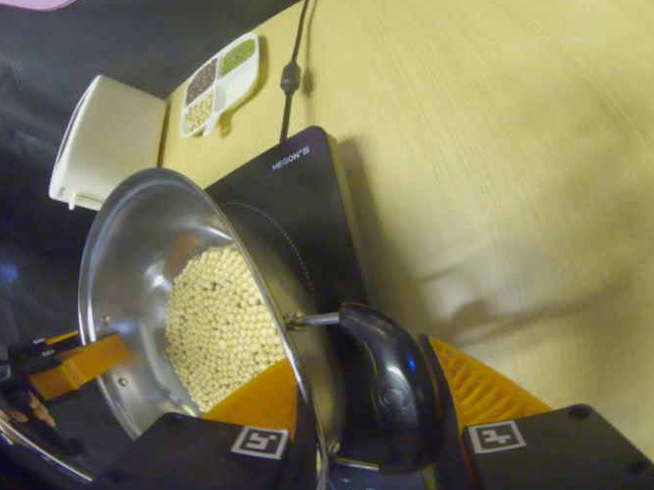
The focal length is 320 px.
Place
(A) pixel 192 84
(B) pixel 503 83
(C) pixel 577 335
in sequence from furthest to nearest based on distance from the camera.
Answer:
(A) pixel 192 84 → (B) pixel 503 83 → (C) pixel 577 335

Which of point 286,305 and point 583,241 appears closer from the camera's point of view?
point 286,305

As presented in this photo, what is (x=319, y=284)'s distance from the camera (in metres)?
0.200

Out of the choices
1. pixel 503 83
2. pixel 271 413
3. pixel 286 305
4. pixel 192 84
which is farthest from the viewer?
pixel 192 84

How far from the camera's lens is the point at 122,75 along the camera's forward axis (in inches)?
18.41

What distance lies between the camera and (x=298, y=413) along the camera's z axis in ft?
0.291

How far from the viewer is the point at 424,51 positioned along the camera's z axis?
0.853ft

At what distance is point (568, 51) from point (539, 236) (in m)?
0.210

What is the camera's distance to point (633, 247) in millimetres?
136

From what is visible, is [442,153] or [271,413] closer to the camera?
[271,413]

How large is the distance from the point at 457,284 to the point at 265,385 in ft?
0.510

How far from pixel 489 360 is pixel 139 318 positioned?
31.0 cm

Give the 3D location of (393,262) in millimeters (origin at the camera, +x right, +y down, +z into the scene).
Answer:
(50, 16, 238)

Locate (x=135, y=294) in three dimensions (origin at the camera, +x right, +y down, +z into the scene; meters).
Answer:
(-0.188, 0.058, 0.265)

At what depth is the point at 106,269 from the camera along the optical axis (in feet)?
0.787

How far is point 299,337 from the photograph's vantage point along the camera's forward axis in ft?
0.385

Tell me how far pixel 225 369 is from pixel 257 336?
2.19 inches

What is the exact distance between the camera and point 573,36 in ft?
0.547

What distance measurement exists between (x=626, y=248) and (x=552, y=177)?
8.2 centimetres

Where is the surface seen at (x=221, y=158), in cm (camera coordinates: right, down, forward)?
(-14.3, -12.6, 38.8)

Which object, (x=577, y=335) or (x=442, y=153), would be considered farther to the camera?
(x=442, y=153)

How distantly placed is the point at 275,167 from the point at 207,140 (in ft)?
0.818

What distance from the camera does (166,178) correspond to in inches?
7.05
